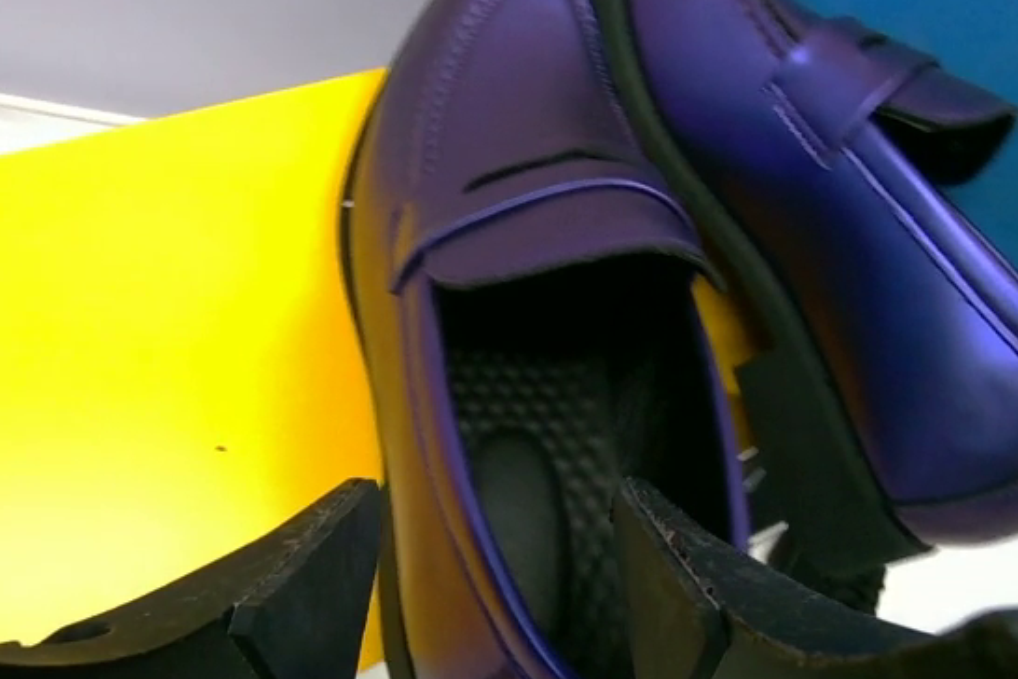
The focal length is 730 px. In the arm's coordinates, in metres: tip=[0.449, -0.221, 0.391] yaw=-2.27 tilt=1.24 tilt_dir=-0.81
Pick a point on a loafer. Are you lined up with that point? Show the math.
Loafer: pixel (524, 260)
Spot straight below the gripper: (474, 505)
Error right in the image ≈ 0.009 m
Error up in the image ≈ 0.060 m
Image right, in the arm's axes = (cos(yaw), sin(yaw)) = (cos(-2.27), sin(-2.27)) = (-0.644, -0.765)
Image up, in the arm's axes = (-sin(yaw), cos(yaw)) = (0.765, -0.644)
Move = error right · image right + error up · image up = 0.009 · (-0.644, -0.765) + 0.060 · (0.765, -0.644) = (0.040, -0.046) m
Goal = tip + move = (0.449, -0.221) + (0.040, -0.046) = (0.489, -0.267) m
Length of the move = √(0.040² + (-0.046)²) = 0.061 m
Lined up (within 0.02 m)? 0.061 ≥ 0.02, so no
